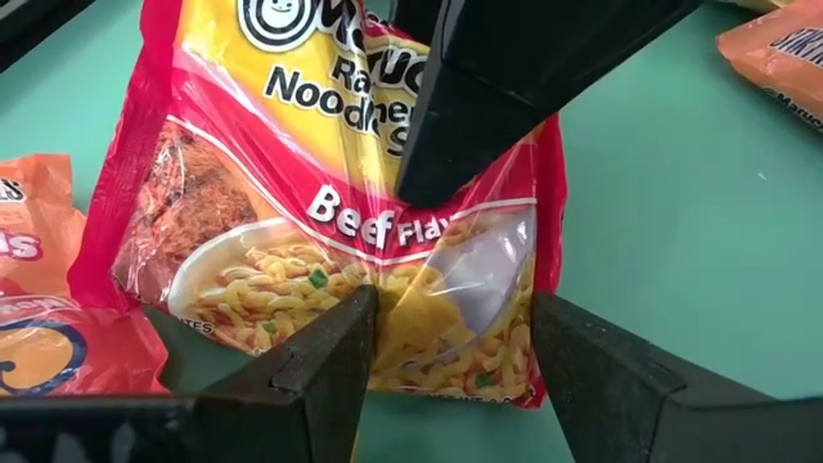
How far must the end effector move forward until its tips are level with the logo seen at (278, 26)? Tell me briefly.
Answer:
Around 19 mm to go.
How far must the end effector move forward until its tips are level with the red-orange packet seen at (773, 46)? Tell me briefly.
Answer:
Around 80 mm to go.
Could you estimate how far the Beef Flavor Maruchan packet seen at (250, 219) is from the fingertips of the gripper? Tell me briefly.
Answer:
My estimate: 56 mm.
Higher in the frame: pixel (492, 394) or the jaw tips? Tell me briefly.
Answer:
In the frame, the jaw tips appear higher than pixel (492, 394).
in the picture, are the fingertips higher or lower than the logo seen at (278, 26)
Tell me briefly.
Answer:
The fingertips are lower in the picture.
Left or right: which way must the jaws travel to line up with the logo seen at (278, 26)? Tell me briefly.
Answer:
Pretty sure it's left.
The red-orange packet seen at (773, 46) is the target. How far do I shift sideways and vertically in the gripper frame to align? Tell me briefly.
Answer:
Move 129 mm to the right and 70 mm up.
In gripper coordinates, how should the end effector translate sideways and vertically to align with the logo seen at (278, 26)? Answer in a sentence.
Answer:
The gripper should go 44 mm to the left and 69 mm up.
